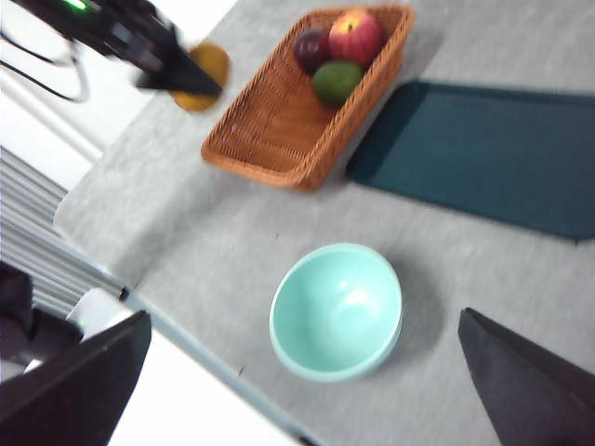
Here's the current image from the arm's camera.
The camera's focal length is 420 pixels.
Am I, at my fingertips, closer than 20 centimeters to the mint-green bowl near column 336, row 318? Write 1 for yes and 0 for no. 0
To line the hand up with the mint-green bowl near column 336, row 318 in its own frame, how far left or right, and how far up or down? right by 3.0 centimeters, then down by 16.0 centimeters
